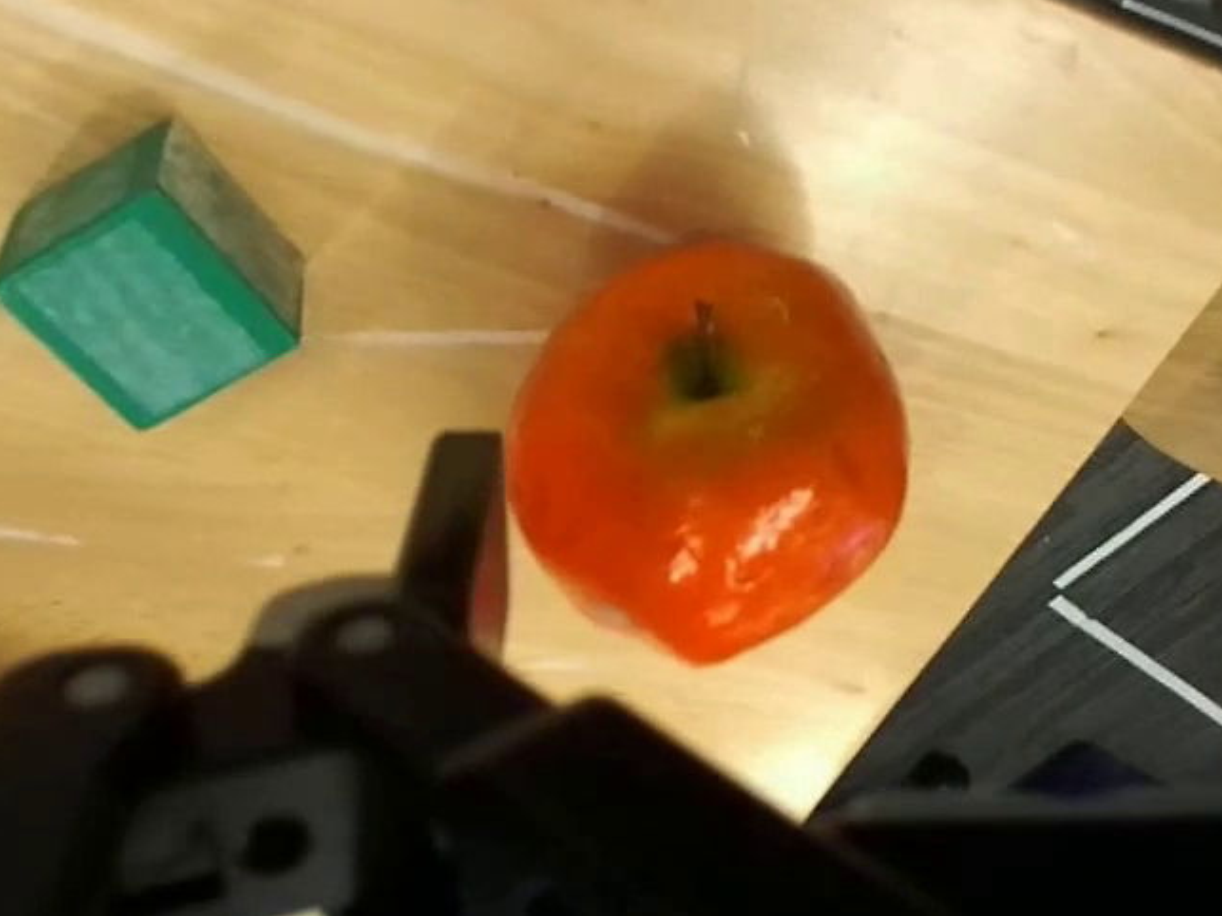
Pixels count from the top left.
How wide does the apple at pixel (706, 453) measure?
74 mm
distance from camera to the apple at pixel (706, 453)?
242 mm
